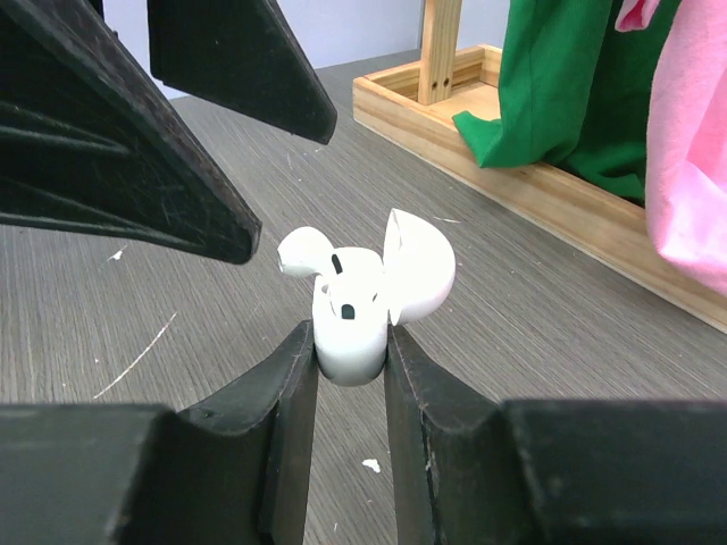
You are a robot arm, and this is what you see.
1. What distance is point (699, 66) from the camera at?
About 8.7 inches.
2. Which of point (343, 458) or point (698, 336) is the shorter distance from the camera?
Point (343, 458).
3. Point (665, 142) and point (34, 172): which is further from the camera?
Point (665, 142).
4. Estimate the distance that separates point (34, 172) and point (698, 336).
About 15.2 inches.
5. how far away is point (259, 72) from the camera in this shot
About 6.4 inches.
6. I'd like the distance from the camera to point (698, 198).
About 10.8 inches.
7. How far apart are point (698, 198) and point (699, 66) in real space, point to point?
About 3.5 inches.
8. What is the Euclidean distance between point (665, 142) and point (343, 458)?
About 9.9 inches.
